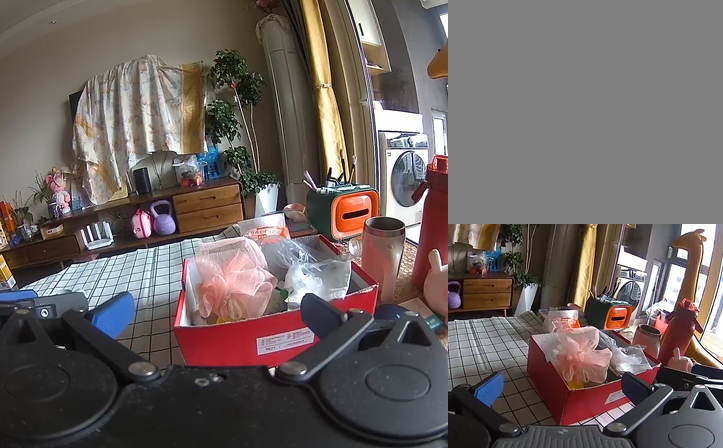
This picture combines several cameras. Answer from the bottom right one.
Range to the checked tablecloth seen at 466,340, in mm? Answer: I'd estimate 505 mm.
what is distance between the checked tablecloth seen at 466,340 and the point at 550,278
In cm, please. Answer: 150.2 cm or so.
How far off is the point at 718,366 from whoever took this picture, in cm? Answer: It's 87.5 cm away.
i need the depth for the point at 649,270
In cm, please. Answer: Around 245.1 cm.
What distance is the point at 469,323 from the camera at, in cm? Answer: Close to 61.0 cm.
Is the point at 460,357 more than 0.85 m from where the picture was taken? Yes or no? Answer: No
